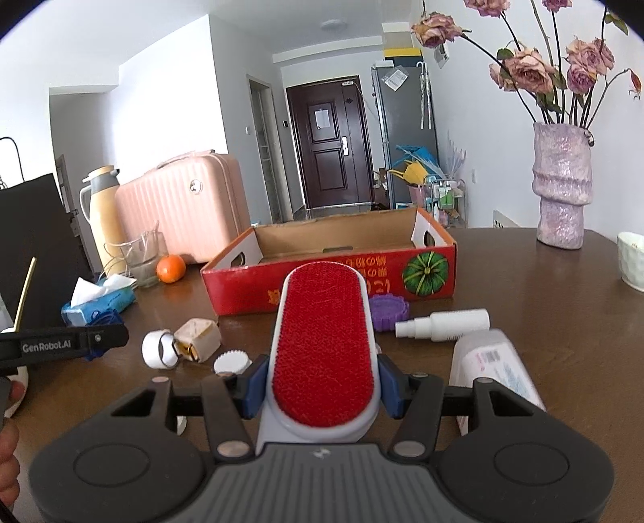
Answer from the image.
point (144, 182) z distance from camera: 54.4 cm
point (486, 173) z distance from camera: 138.6 cm
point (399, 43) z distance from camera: 259.7 cm
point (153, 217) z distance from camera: 58.1 cm
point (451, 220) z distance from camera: 190.3 cm
